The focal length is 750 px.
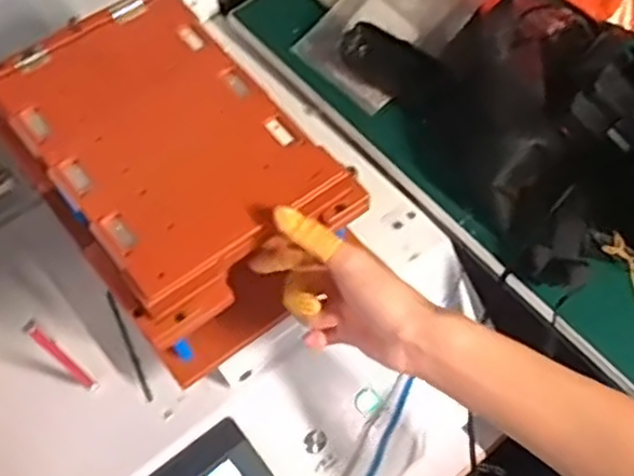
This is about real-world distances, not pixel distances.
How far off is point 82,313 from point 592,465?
45.5 centimetres

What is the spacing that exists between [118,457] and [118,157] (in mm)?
246

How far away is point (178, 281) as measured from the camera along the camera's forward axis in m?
0.518

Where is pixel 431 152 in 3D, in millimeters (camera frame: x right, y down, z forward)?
(112, -82, 724)

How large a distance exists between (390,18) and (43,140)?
371 millimetres

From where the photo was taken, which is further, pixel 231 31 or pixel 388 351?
pixel 231 31

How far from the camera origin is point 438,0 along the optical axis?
0.776 m

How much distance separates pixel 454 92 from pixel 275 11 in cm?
22.7

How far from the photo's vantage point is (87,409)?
2.133 ft

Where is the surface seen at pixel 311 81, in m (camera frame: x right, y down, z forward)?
(-0.005, -0.160, 0.783)

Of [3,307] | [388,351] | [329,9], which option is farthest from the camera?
[329,9]

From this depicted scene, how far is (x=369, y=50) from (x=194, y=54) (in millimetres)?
220

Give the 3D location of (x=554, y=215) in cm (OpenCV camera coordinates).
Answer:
(21.0, -2.0, 64.9)

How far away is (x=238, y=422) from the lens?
2.113 feet

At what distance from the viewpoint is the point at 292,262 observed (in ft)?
1.887

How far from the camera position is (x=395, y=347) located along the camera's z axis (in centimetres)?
49.4

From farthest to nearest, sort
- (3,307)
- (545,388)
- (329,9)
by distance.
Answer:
(329,9) > (3,307) > (545,388)

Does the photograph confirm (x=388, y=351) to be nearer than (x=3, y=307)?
Yes

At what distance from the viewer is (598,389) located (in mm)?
462

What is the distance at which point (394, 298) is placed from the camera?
1.631 feet

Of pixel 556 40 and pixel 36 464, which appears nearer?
pixel 36 464

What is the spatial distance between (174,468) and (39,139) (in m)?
0.281

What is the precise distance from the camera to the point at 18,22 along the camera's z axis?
0.839 meters
